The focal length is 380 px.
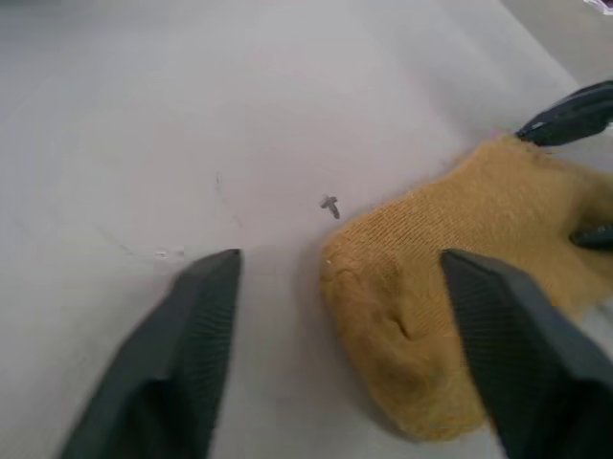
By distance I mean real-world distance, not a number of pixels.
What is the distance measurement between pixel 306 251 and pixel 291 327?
24 millimetres

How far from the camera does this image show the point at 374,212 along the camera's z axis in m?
0.128

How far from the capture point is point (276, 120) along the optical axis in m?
0.137

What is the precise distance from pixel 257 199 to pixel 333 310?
41mm

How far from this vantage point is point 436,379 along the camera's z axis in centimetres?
9.8

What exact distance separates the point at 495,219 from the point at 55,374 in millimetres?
150

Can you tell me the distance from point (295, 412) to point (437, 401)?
37 mm

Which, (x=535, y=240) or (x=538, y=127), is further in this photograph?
(x=538, y=127)

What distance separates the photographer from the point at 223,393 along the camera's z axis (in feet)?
0.271

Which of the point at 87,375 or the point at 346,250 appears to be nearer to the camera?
the point at 87,375

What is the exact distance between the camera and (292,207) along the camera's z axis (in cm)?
11.9

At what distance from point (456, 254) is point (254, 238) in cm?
5.5

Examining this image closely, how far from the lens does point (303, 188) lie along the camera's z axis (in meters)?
0.125

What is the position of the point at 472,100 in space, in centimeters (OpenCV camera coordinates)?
(8.8, -7.0, 20.1)

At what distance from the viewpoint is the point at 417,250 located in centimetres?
12.7

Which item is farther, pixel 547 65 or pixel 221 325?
pixel 547 65

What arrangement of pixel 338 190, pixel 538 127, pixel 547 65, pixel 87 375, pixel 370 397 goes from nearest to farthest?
pixel 87 375, pixel 370 397, pixel 338 190, pixel 538 127, pixel 547 65

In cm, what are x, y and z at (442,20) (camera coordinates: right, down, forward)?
(8.5, -13.2, 23.4)

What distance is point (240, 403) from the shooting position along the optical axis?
8.5 cm

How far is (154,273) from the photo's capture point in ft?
0.310

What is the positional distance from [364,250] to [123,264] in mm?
68

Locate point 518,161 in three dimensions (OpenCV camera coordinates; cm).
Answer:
(10.0, -3.3, 17.7)

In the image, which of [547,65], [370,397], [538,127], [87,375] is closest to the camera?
[87,375]
